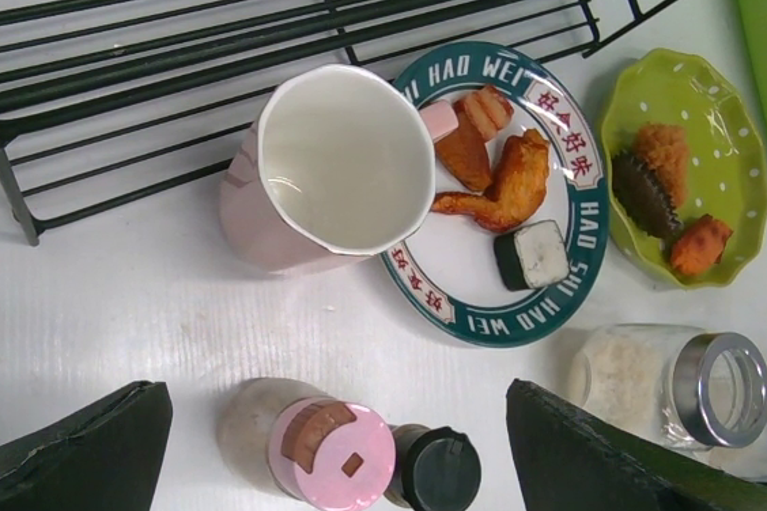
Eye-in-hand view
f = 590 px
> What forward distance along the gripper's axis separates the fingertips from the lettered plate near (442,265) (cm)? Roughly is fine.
20 centimeters.
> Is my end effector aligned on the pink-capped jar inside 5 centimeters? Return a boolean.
False
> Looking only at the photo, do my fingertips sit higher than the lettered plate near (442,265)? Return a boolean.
False.
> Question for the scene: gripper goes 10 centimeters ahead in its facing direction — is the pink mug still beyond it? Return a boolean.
True
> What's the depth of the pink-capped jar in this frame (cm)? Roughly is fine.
24 centimeters.
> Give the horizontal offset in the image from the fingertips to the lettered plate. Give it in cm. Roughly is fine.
7 centimeters to the right.
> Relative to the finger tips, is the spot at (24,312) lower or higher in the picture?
Higher.
